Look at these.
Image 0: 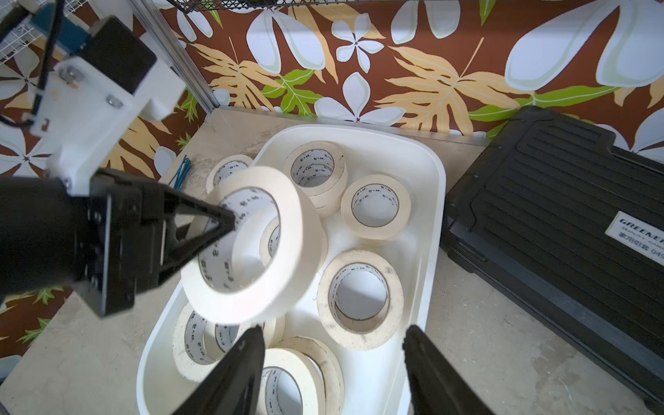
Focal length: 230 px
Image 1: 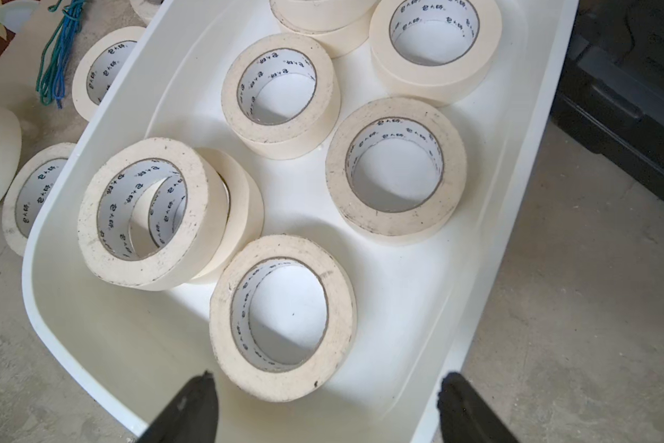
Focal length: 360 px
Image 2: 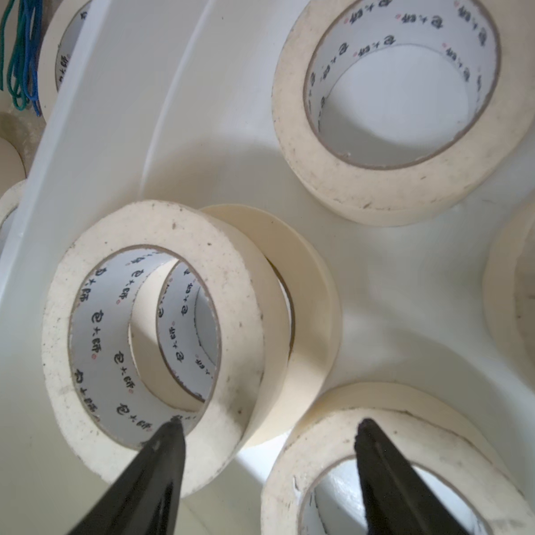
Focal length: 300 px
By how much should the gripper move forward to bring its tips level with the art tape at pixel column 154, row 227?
58 millimetres
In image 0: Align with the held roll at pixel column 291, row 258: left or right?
Left
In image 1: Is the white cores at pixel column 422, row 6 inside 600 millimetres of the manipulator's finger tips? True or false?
True
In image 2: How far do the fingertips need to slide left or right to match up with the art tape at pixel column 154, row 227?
Left by 48 millimetres
